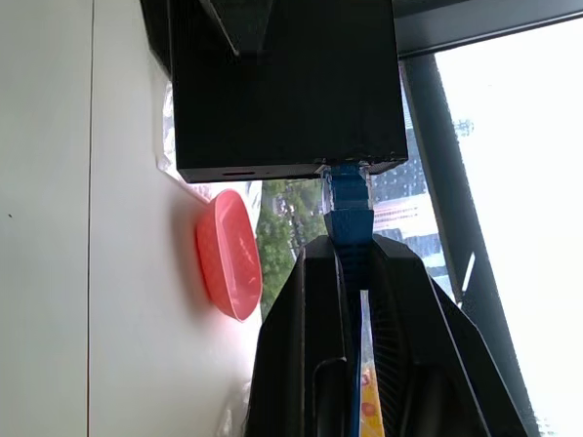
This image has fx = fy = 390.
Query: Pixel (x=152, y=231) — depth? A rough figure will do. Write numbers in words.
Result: three hundred seventy-seven millimetres
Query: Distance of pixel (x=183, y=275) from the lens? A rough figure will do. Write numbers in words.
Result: four hundred twenty-one millimetres
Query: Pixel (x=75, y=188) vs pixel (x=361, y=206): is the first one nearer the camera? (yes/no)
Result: no
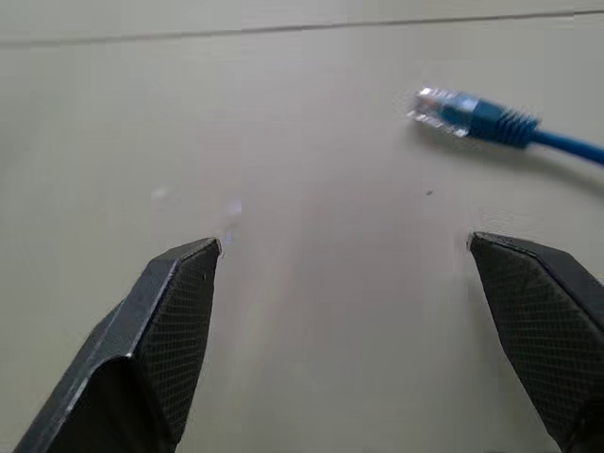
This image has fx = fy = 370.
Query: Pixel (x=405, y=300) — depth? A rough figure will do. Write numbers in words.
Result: one hundred five millimetres
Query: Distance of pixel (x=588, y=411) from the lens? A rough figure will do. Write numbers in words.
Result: fifty-nine millimetres
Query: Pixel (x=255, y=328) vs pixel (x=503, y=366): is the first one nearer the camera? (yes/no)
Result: no
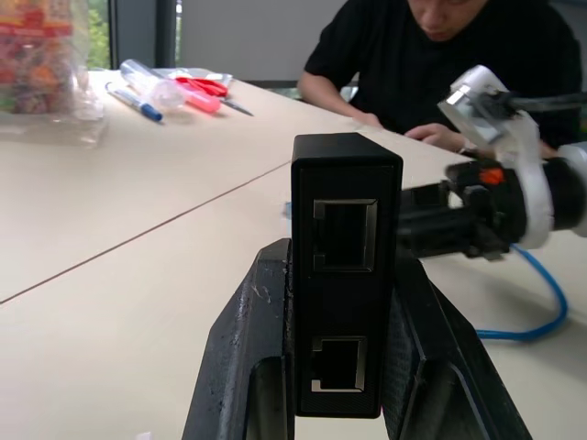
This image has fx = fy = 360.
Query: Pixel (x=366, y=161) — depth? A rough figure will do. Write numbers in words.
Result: sixty-seven millimetres
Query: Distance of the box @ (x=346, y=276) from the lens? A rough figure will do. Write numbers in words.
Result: seventy millimetres
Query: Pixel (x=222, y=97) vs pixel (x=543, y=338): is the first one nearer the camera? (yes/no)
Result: no
